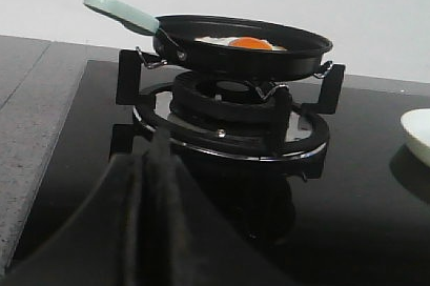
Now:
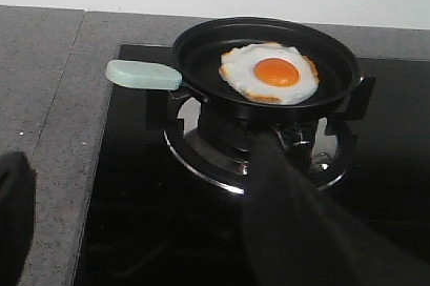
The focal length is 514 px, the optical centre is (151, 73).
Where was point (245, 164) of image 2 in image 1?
[222, 130]
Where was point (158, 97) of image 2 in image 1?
[131, 63]
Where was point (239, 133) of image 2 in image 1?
[214, 100]
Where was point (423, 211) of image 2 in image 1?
[406, 179]
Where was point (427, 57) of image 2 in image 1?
[386, 92]
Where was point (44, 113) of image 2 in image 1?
[5, 96]
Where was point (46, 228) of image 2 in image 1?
[3, 170]
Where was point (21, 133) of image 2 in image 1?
out of view
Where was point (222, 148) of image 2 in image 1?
[196, 120]
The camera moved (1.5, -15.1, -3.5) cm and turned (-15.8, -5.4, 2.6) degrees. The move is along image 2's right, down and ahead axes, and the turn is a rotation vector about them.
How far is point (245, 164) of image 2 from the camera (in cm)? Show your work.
Same point in image 1: (222, 130)
Lens distortion: small
Corrected for the turn = (222, 130) rotated by (15.8, 5.4, -2.6) degrees = (273, -18)
Parallax in y = -18 - 164 = -182 px
Pixels from centre = -18 - 73 = -91 px
Depth = (focal length * move down - pixels from centre * move ahead) / parallax = (514 * (-15.1) - (-91) * (-3.5)) / (-182) = (-7761.4 - 318.5) / (-182) = -8079.9 / (-182) = 44.4 cm
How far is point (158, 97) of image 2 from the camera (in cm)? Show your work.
Same point in image 1: (131, 63)
Lens distortion: small
Corrected for the turn = (131, 63) rotated by (15.8, 5.4, -2.6) degrees = (176, -84)
Parallax in y = -84 - 97 = -181 px
Pixels from centre = -84 - 73 = -157 px
Depth = (focal length * move down - pixels from centre * move ahead) / parallax = (514 * (-15.1) - (-157) * (-3.5)) / (-181) = (-7761.4 - 549.5) / (-181) = -8310.9 / (-181) = 45.9 cm
